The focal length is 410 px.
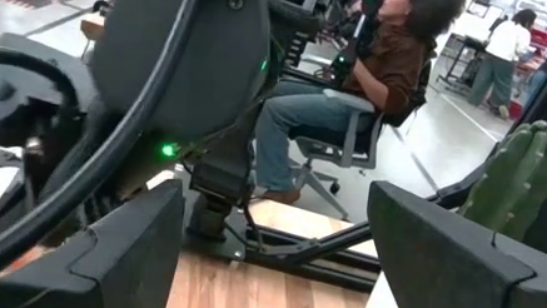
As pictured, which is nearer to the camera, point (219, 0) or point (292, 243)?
point (219, 0)

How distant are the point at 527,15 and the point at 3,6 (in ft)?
18.32

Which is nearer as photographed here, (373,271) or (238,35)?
(238,35)

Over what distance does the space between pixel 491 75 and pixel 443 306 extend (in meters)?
5.79

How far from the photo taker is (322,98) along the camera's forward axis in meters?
1.80

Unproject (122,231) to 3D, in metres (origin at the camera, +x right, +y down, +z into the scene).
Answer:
(-0.028, 0.014, 0.073)

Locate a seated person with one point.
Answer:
[369,64]

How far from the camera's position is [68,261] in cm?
6.2

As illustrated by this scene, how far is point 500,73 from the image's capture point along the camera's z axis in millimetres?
5046

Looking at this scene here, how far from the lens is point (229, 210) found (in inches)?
23.95

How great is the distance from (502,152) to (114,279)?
0.46 m

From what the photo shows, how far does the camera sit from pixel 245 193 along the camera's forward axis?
0.59m

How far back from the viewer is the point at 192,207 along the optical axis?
0.65 metres

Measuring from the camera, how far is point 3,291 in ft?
0.12

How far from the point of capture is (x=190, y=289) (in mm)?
546

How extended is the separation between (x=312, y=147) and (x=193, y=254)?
1.37m

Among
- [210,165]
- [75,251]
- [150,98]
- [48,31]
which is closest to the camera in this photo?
[75,251]

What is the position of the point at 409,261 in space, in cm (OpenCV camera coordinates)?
(2.8, 2.2, 8.9)
